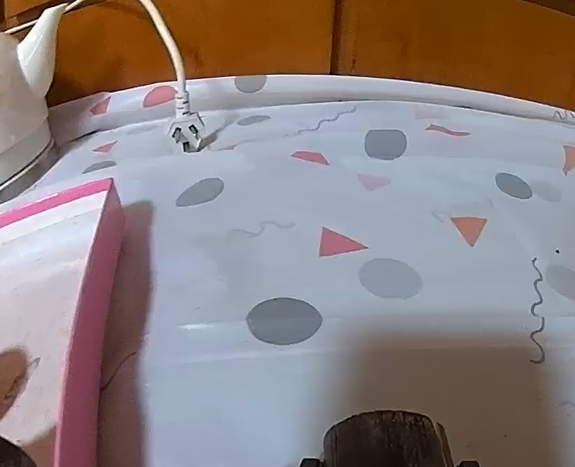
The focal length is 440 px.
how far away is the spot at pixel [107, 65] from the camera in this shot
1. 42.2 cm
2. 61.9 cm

1.

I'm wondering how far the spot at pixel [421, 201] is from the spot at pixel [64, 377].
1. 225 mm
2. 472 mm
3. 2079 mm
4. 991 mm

1.

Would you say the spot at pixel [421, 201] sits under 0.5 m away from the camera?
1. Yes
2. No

1.

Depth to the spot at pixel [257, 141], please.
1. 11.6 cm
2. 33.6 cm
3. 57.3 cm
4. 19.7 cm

2.

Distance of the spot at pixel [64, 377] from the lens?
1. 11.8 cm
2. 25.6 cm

1.

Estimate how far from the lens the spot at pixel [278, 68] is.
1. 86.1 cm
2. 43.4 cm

2.

